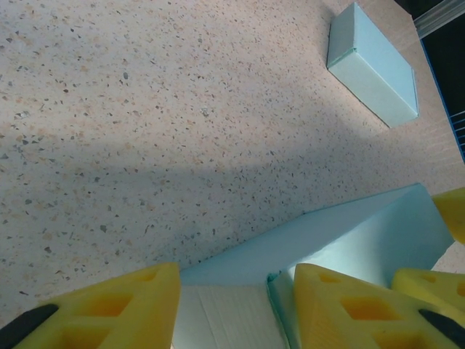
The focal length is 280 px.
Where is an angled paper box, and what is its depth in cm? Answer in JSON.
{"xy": [364, 61], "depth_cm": 34.5}
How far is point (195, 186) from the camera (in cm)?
20.2
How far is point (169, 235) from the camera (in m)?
0.181
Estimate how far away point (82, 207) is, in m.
0.156
